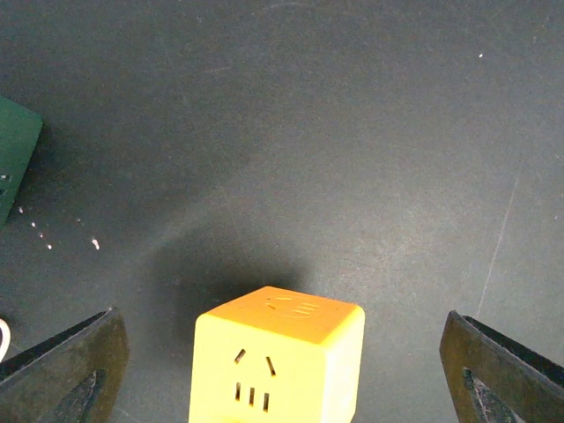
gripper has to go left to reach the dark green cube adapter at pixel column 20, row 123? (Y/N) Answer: Y
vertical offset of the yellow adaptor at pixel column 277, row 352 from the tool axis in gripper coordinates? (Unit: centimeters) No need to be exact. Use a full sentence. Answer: The up/down move of the end effector in its own frame that lines it up with the yellow adaptor at pixel column 277, row 352 is 3 cm down.
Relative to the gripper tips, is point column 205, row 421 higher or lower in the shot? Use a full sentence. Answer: Point column 205, row 421 is lower in the shot.
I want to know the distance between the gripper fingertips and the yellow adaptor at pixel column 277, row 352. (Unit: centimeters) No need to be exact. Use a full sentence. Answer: The yellow adaptor at pixel column 277, row 352 sits 4 cm from the gripper's fingertips.
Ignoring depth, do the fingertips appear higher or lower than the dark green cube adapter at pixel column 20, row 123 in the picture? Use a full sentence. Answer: In the picture, the fingertips appear lower than the dark green cube adapter at pixel column 20, row 123.
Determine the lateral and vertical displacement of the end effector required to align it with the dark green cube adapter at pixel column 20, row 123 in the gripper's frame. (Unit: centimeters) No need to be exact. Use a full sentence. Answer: To line the gripper up with the dark green cube adapter at pixel column 20, row 123 in its own frame, it should move 11 cm to the left and 5 cm up.
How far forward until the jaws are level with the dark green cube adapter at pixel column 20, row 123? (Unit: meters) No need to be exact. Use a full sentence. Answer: Along the gripper's pointing direction, the dark green cube adapter at pixel column 20, row 123 lies ahead of the fingertips by 0.06 m.
